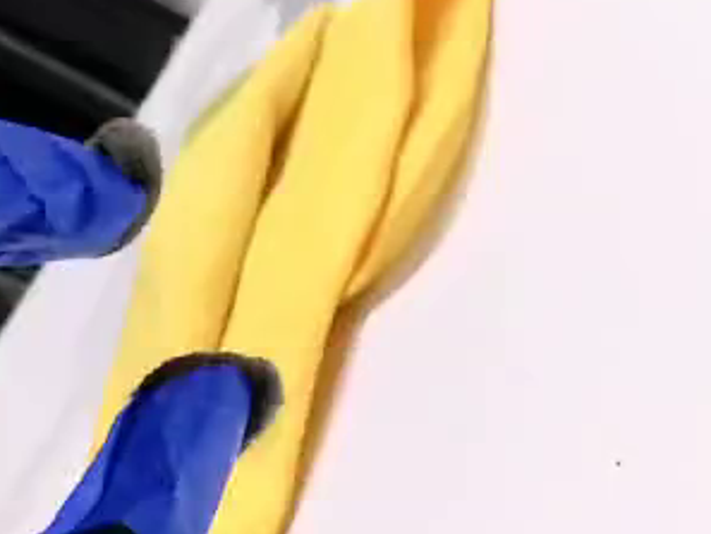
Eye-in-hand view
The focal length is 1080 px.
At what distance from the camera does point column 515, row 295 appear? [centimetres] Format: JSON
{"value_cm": 23.0}
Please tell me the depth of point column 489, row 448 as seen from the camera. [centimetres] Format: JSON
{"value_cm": 21.3}
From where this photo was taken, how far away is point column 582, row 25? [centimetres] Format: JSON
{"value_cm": 26.3}
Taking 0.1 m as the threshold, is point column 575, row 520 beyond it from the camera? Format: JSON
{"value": true}
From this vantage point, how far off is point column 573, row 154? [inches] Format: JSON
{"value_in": 9.4}
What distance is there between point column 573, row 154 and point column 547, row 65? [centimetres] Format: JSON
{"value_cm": 3.9}
